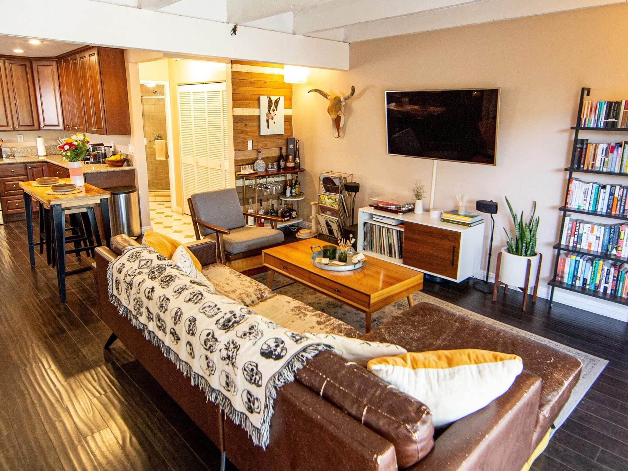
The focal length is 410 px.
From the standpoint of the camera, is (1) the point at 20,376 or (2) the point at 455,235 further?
(2) the point at 455,235

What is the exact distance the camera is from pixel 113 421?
2199 millimetres

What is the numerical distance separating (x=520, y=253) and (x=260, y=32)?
2.94 m

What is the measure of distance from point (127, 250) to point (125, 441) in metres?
1.00

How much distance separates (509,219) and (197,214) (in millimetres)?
2936

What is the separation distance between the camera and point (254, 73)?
4995 mm

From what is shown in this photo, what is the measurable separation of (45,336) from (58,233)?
0.83 meters

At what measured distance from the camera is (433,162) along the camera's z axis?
13.9 ft

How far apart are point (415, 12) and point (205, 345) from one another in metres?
2.67

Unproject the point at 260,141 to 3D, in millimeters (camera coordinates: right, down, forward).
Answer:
(-724, -1260, 5300)

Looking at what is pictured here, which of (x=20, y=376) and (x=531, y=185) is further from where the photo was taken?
(x=531, y=185)

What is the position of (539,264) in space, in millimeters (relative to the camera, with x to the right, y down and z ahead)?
(1899, 227, 3572)

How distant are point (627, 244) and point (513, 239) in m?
0.80

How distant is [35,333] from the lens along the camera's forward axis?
9.69 ft

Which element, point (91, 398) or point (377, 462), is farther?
point (91, 398)

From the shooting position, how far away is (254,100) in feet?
16.7

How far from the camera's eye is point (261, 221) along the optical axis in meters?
4.65

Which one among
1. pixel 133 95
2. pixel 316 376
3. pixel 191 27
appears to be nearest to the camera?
pixel 316 376

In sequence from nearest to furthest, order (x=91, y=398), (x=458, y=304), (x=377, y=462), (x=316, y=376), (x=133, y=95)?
(x=377, y=462) → (x=316, y=376) → (x=91, y=398) → (x=458, y=304) → (x=133, y=95)

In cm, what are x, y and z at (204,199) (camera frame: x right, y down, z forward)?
(-109, -37, 402)

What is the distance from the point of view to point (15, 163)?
5479 mm

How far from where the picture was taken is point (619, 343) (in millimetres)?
3083

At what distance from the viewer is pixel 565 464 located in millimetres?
2072
